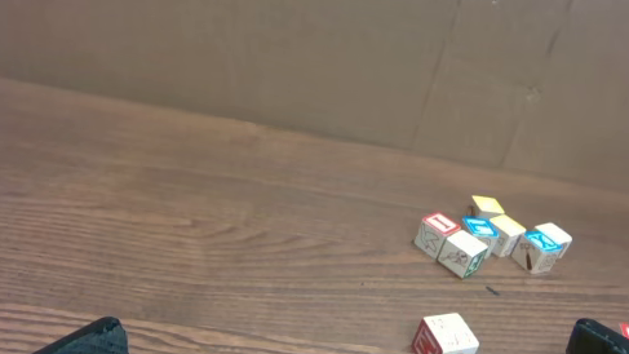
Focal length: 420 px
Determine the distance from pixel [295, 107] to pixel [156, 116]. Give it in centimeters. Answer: about 18.6 centimeters
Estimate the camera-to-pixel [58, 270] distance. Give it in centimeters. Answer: about 31.1 centimeters
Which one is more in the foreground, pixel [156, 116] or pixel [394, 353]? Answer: pixel [394, 353]
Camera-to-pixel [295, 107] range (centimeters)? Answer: about 61.0 centimeters
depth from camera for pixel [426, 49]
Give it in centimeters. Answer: about 56.0 centimeters
